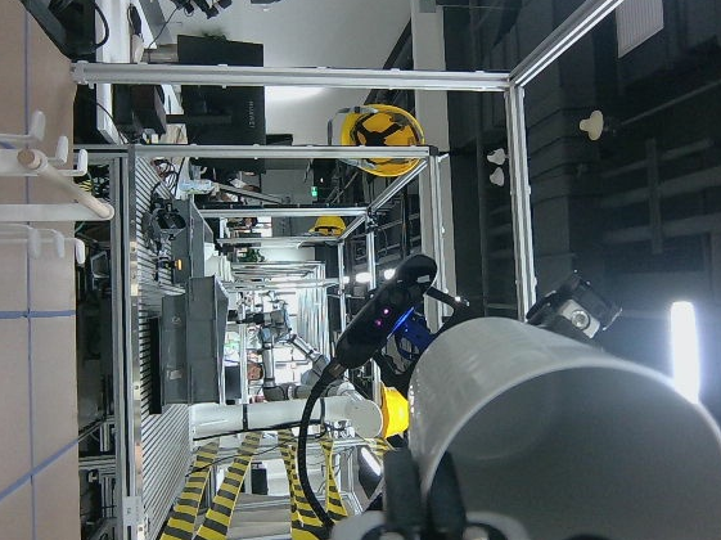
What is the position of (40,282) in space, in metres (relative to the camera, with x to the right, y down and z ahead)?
(-0.496, 0.019, 0.944)

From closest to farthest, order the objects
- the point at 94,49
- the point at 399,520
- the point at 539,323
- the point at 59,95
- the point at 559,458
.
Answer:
1. the point at 399,520
2. the point at 559,458
3. the point at 539,323
4. the point at 59,95
5. the point at 94,49

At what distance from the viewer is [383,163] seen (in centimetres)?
202.0

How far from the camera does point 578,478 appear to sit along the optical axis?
0.21 metres

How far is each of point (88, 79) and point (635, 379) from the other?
1.16m

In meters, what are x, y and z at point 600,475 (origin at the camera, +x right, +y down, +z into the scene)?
(0.084, 0.071, 0.207)

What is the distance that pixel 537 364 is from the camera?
150mm

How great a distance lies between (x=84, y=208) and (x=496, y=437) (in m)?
0.53

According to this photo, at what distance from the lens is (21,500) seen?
2.804 ft

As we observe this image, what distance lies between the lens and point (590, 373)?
0.21 m

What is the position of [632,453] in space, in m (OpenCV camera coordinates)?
(0.089, 0.060, 0.194)

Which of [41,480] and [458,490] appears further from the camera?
[41,480]

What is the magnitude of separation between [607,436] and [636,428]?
17 mm

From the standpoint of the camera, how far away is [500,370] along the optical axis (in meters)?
0.16

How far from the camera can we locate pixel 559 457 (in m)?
0.23

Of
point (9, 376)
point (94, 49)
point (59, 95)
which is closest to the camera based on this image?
point (9, 376)

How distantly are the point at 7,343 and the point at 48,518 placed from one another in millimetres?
302

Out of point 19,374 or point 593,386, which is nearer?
point 593,386

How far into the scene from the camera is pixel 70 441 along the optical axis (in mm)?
1045

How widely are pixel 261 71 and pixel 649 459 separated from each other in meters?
1.13

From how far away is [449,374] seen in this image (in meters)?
0.18

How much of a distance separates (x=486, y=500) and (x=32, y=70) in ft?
3.17

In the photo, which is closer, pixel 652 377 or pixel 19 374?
pixel 652 377
